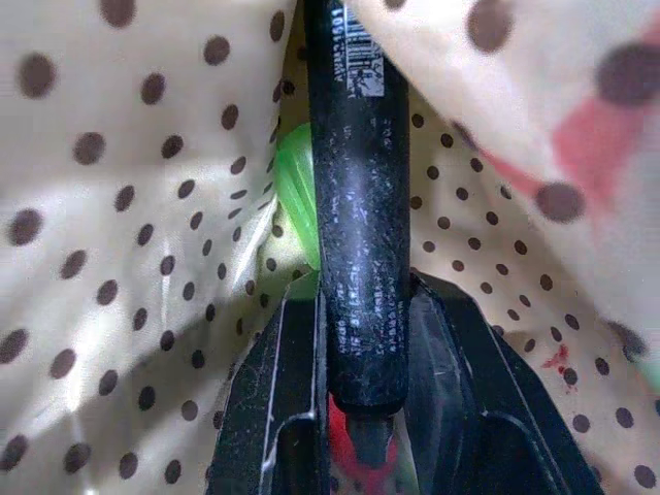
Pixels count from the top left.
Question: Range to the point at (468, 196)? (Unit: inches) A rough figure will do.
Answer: approximately 5 inches

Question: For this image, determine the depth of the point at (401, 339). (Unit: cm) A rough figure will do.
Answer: approximately 9 centimeters

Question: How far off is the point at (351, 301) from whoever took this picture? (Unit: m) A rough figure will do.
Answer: approximately 0.08 meters

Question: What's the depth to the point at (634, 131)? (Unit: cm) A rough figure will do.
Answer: approximately 5 centimeters

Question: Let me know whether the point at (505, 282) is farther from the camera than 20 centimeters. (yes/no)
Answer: no

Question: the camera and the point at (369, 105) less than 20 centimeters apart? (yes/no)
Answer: yes

